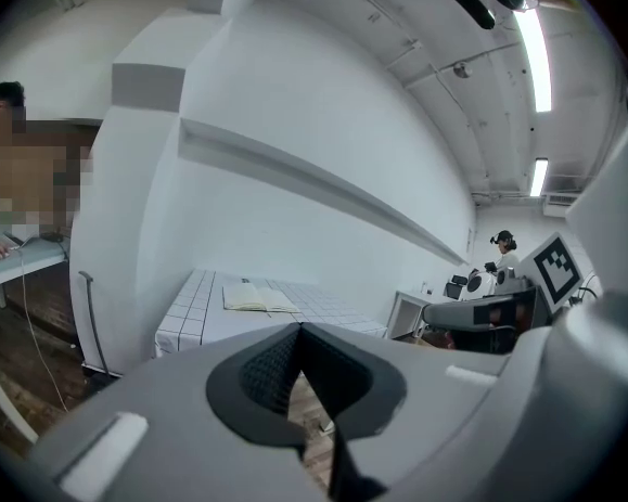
> What is the distance between the camera and the surface at (x=261, y=251) in mm? A rough figure will do.
The z-distance from the camera to the surface at (x=261, y=251) is 933 millimeters.
> What is the distance between the camera and the surface at (x=261, y=168) in mm? A rough figure will do.
The z-distance from the camera to the surface at (x=261, y=168) is 852 millimeters.
> What is the distance between the camera and the surface at (x=282, y=280) in mm? A rough figure will do.
The z-distance from the camera to the surface at (x=282, y=280) is 1031 millimeters.
> What is the distance between the camera and the notebook near (x=258, y=297) in mm? A rough figure will do.
The z-distance from the camera to the notebook near (x=258, y=297) is 634 millimeters.
> What is the distance between the camera and the surface at (x=200, y=202) in mm? A rough figure will do.
The z-distance from the camera to the surface at (x=200, y=202) is 722 millimeters.
